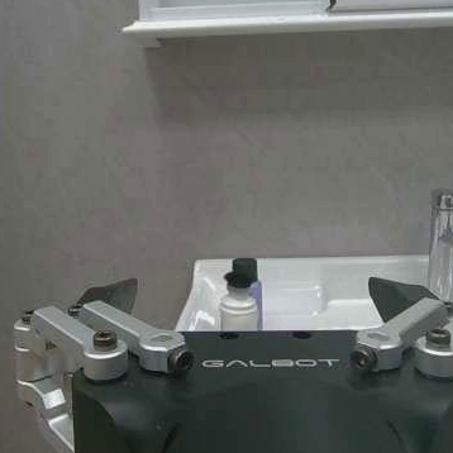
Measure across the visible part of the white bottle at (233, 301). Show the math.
Physical size ≈ 3.7 cm
Edges: (220, 301), (256, 301)
Apparent size = 256 - 220 = 36 px
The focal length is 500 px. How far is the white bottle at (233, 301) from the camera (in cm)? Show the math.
Distance = focal length · physical size / apparent size = 500 · 3.7 / 36 = 51.4 cm
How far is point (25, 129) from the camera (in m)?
0.866
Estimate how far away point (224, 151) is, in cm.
84.8
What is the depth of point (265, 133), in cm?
84.0
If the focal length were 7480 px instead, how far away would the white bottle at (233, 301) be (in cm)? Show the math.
Distance = focal length · physical size / apparent size = 7480 · 3.7 / 36 = 768.8 cm
